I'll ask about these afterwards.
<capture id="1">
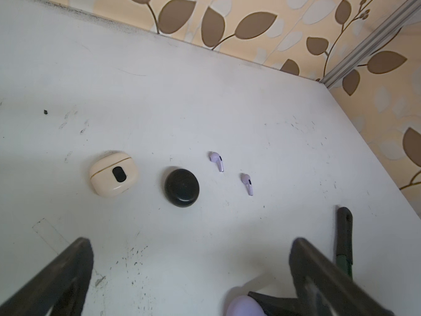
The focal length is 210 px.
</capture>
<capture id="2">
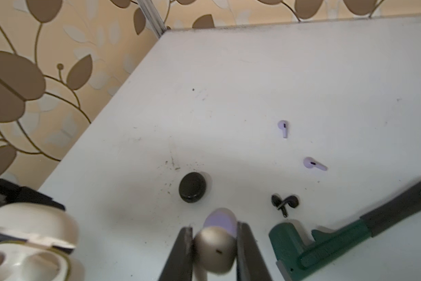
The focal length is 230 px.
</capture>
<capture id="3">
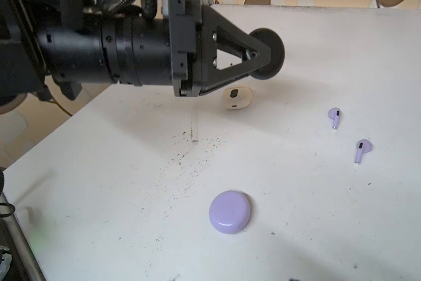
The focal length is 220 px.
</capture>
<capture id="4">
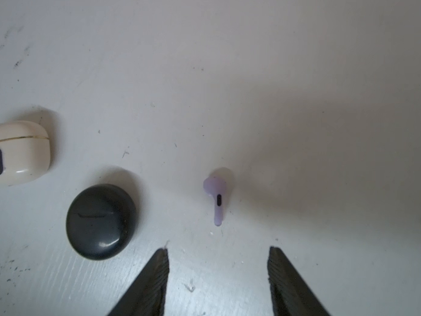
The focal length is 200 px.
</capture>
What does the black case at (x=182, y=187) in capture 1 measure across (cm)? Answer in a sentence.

I'd estimate 4.9 centimeters.

